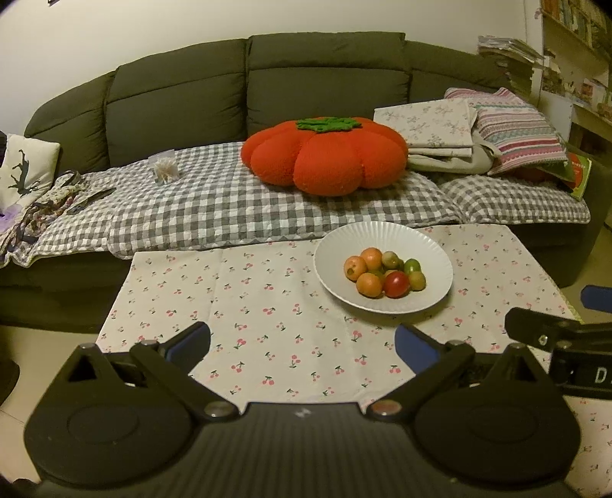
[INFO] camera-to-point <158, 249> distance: 50.0 centimeters
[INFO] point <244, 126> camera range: 91.9 centimeters
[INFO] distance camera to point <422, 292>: 37.5 centimeters
